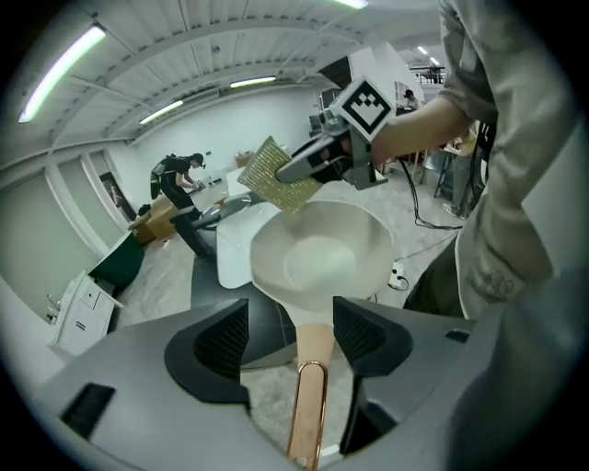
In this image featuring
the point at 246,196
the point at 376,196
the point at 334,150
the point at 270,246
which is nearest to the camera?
the point at 334,150

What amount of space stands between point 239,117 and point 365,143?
17.492ft

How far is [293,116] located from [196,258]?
5838 mm

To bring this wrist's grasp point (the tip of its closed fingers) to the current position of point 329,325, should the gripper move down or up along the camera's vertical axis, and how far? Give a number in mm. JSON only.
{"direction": "down", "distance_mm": 73}

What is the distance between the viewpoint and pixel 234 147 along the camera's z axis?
405.4 centimetres

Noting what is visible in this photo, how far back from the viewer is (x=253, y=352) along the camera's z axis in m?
0.229

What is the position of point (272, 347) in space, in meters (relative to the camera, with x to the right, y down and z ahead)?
(-0.041, 0.235, 0.236)

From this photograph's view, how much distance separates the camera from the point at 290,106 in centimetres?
400.4

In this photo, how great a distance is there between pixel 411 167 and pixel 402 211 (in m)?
1.251

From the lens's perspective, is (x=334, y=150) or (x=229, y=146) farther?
(x=229, y=146)

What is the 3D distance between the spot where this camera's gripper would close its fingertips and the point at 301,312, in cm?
10.1

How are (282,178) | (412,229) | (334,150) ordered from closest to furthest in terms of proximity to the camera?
(334,150) → (282,178) → (412,229)

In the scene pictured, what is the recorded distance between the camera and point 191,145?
3403mm

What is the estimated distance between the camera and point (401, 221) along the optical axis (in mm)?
1428

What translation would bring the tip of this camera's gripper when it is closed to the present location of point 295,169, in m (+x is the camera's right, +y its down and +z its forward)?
(-0.004, -0.146, 0.085)

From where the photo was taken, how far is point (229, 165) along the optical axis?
4.267 m

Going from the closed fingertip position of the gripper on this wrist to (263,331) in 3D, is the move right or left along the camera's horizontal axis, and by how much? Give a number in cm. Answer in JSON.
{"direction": "left", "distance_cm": 7.2}

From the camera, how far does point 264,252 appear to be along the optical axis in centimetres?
34.6

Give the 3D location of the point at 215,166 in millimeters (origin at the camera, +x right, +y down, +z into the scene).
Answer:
(-2592, -2247, 4073)

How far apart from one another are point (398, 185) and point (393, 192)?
1.188ft

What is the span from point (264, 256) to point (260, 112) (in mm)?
5468

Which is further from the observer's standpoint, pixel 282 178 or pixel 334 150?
pixel 282 178

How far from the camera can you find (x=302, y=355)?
0.446ft

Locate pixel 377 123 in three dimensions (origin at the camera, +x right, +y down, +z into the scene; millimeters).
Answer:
(106, -137, 132)

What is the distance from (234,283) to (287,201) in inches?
11.10

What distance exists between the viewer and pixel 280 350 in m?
0.230

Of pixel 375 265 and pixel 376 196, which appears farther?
pixel 376 196
